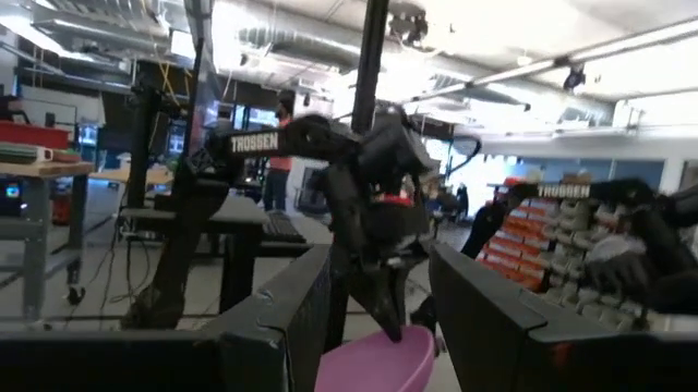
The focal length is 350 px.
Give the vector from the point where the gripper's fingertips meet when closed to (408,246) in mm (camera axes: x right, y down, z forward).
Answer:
(55, 35, 297)

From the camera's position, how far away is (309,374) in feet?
0.248

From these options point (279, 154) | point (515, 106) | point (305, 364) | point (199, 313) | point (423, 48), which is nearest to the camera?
point (305, 364)

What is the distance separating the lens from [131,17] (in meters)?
4.116

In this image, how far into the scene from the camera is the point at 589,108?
5440 millimetres

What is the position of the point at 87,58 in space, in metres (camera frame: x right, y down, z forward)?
(-3.518, -1.882, 4.662)

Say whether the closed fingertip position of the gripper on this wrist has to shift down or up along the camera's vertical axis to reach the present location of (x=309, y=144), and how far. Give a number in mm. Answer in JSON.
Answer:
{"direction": "up", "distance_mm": 87}

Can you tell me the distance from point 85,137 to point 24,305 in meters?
3.639

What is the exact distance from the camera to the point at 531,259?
3.678 m

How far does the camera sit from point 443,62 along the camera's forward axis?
460.4cm

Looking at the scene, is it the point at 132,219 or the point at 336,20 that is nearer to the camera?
the point at 132,219

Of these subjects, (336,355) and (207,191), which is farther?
(207,191)

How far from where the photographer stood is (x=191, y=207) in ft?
1.888

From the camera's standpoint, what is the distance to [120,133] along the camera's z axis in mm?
4712

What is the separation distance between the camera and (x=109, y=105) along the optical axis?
4.670 metres

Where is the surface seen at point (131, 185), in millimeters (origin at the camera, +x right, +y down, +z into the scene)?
(-694, -43, 1105)

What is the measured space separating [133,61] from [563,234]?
5755 mm

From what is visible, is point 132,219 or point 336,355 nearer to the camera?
point 336,355

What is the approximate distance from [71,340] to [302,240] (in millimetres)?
1246

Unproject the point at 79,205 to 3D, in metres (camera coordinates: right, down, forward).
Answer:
(-1.839, 0.040, 2.361)

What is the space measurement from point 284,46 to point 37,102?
3.313 m

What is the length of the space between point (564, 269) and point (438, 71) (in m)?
2.825

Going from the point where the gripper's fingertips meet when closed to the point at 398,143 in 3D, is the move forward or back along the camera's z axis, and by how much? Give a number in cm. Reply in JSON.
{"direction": "forward", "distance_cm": 27.3}

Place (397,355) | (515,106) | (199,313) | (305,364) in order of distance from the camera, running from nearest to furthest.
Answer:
1. (305,364)
2. (397,355)
3. (199,313)
4. (515,106)

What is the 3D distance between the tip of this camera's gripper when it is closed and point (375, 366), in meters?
0.276

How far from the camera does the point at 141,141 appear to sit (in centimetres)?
110.5

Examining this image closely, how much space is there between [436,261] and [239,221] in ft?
3.784
